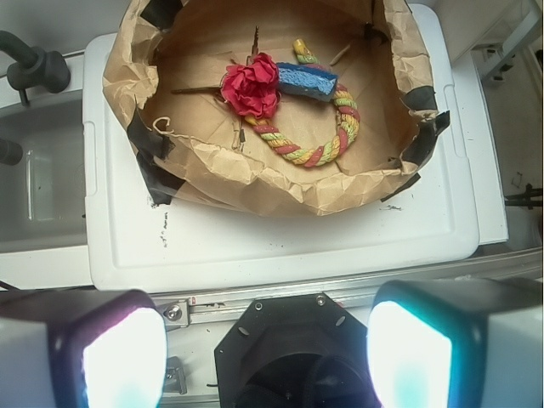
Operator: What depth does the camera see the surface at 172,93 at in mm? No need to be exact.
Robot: 298 millimeters
